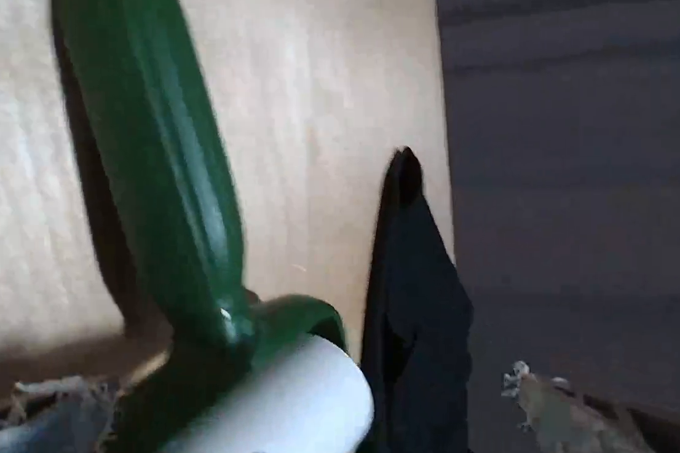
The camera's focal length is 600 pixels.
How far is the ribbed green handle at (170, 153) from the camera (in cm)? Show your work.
Real span ≈ 2.9 cm
Edge pixels: (106, 174), (220, 138)
Span in pixels = √((220 − 106)² + (174 − 138)²) = 120 px
Distance from the camera = focal length × real span / span in pixels = 600 × 2.9 / 120 = 14.5 cm
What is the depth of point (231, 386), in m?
0.152
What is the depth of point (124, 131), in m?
0.138
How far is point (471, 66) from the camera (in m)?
0.978
